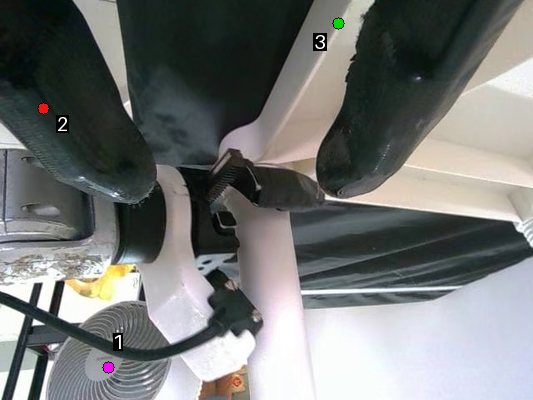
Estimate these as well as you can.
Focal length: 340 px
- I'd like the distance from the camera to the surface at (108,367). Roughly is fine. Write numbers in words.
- Four hundred eighty-one millimetres.
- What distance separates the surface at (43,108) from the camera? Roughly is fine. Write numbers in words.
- Fifty-nine millimetres.
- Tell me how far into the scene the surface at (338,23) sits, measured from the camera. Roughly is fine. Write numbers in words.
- One hundred thirty-five millimetres.
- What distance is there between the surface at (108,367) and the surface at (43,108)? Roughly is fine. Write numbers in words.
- Five hundred twenty-six millimetres.
